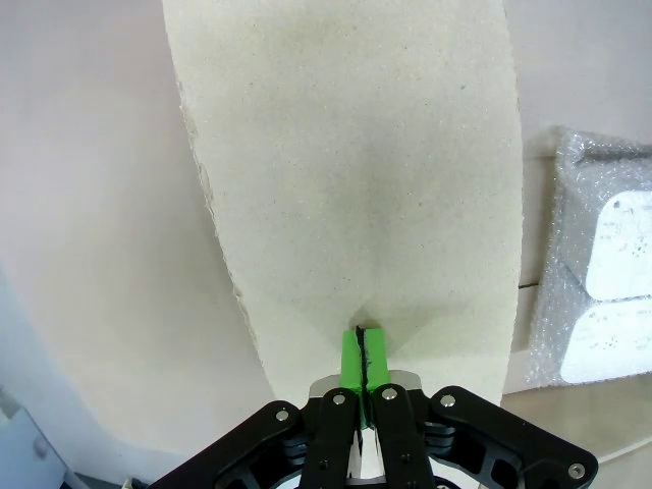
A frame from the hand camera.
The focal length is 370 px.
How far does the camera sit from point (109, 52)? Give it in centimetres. 20.6 cm
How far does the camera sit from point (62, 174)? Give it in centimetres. 25.3 cm
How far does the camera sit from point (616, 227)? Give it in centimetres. 15.7 cm
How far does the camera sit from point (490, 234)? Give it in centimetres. 12.8 cm
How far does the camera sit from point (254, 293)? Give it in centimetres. 14.9 cm
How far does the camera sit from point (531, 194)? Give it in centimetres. 21.8 cm
